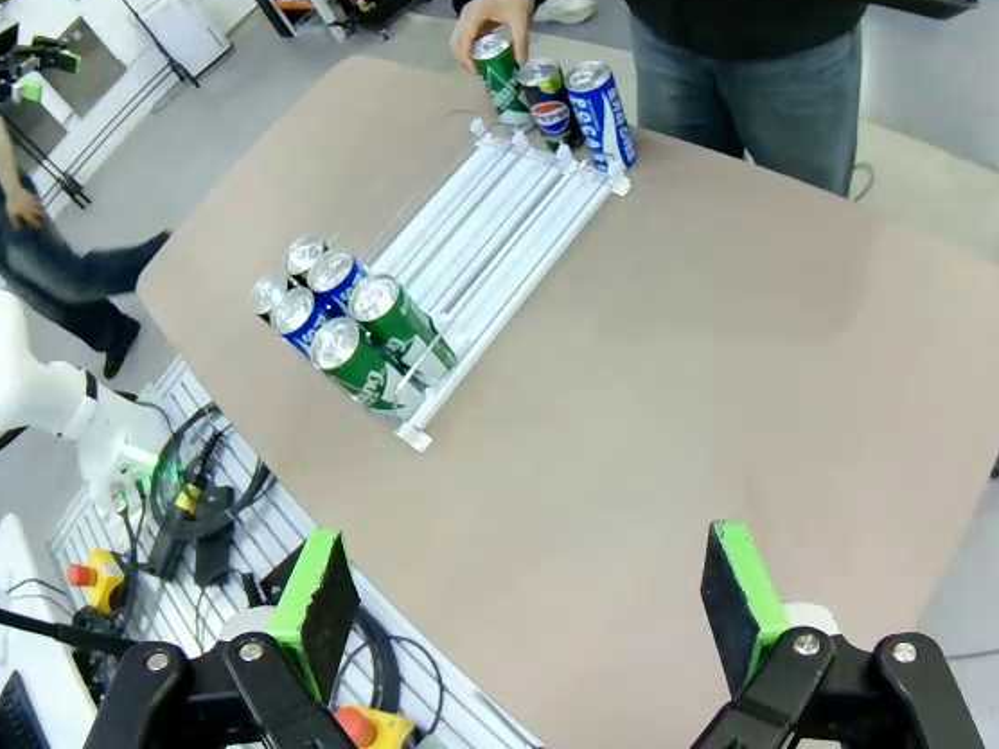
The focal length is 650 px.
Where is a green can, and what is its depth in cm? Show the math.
Location: (344, 354)
Opposite edges: (348, 388), (381, 355)
Apparent size = sqrt((381 - 348)^2 + (388 - 355)^2) = 47 px
Physical size ≈ 4.3 cm
Distance from the camera = focal length * physical size / apparent size = 650 * 4.3 / 47 = 59.5 cm
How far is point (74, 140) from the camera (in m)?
3.415
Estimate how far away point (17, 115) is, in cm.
302.2
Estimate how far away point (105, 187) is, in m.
3.329
